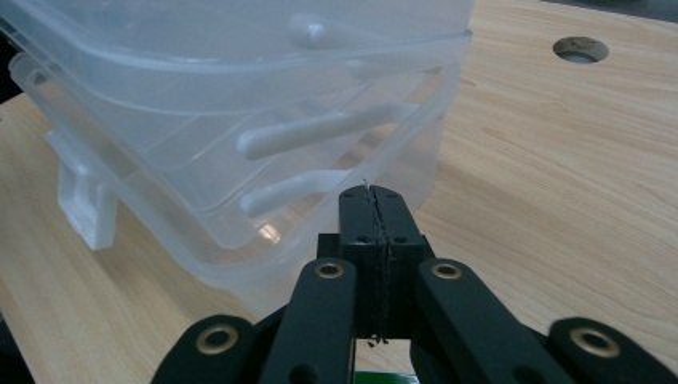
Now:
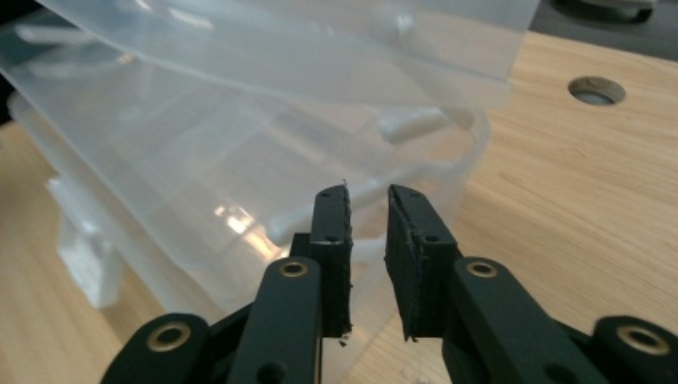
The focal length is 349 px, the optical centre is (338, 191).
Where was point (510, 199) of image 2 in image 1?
[492, 150]
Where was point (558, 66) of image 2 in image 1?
[544, 28]
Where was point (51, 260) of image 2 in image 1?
[53, 220]
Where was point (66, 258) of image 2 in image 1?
[66, 209]
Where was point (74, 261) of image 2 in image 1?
[73, 211]
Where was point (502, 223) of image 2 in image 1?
[483, 172]
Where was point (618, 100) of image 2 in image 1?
[601, 57]
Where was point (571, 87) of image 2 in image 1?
[556, 47]
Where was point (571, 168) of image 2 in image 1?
[552, 121]
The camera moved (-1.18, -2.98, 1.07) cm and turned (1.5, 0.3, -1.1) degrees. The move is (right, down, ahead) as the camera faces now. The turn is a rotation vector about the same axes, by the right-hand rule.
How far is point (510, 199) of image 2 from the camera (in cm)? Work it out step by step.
Same point in image 1: (492, 150)
Lens distortion: small
With the camera's turn undone = (492, 150) rotated by (-1.5, -0.3, 1.1) degrees = (490, 162)
Parallax in y = 162 - 199 = -37 px
Pixels from centre = 162 - 191 = -29 px
Depth = (focal length * move down - pixels from centre * move ahead) / parallax = (349 * (-2.98) - (-29) * 1.07) / (-37) = (-1040.02 - (-31.03)) / (-37) = -1008.99 / (-37) = 27.3 cm
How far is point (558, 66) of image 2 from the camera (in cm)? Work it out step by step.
Same point in image 1: (544, 28)
Lens distortion: small
With the camera's turn undone = (544, 28) rotated by (-1.5, -0.3, 1.1) degrees = (542, 43)
Parallax in y = 43 - 66 = -23 px
Pixels from centre = 43 - 191 = -148 px
Depth = (focal length * move down - pixels from centre * move ahead) / parallax = (349 * (-2.98) - (-148) * 1.07) / (-23) = (-1040.02 - (-158.36)) / (-23) = -881.66 / (-23) = 38.3 cm
